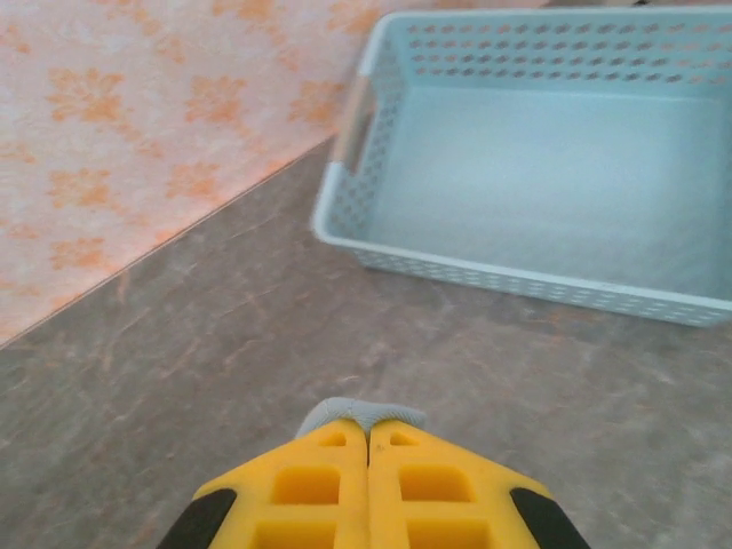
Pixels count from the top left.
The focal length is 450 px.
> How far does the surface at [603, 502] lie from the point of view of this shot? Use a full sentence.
The distance between the lens and the surface at [603, 502] is 0.299 m.
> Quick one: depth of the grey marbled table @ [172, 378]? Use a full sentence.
The estimated depth of the grey marbled table @ [172, 378] from the camera is 0.418 m.
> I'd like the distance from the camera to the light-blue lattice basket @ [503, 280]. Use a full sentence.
Looking through the camera, the light-blue lattice basket @ [503, 280] is about 0.311 m away.
